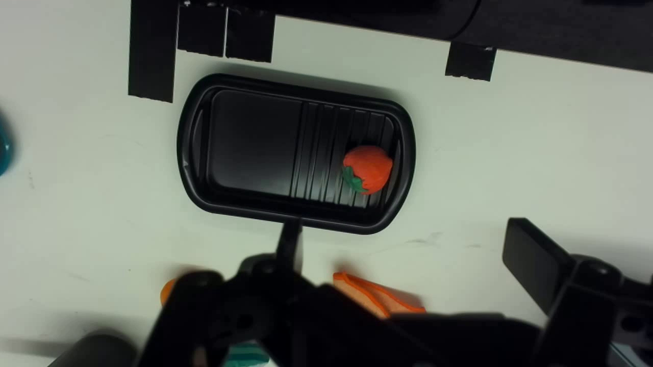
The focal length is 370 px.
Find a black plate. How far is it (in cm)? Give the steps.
Pixel: (268, 134)
Opposite edges: (177, 136), (412, 174)
Size in the image = √((412 − 177)² + (174 − 136)²) = 238 px
Real size ≈ 25.5 cm
Depth = focal length × real size ÷ size in the image = 370 × 25.5 ÷ 238 = 39.6 cm
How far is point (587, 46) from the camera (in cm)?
114.0
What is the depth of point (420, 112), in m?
0.42
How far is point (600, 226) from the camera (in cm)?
45.1
